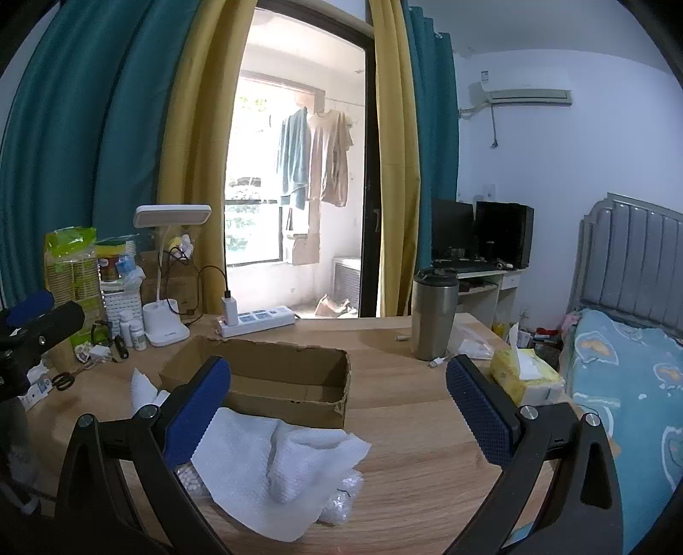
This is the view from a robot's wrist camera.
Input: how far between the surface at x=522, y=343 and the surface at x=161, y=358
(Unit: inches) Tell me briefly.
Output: roughly 91.8 inches
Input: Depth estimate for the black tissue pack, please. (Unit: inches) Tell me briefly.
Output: I don't see any black tissue pack in this image.
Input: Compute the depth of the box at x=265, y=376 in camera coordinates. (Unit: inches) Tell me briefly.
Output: Approximately 15.8 inches.
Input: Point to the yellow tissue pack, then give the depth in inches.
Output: x=527, y=385, 11.0 inches
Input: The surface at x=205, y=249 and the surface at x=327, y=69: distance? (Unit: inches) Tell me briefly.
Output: Best guess: 71.7 inches.
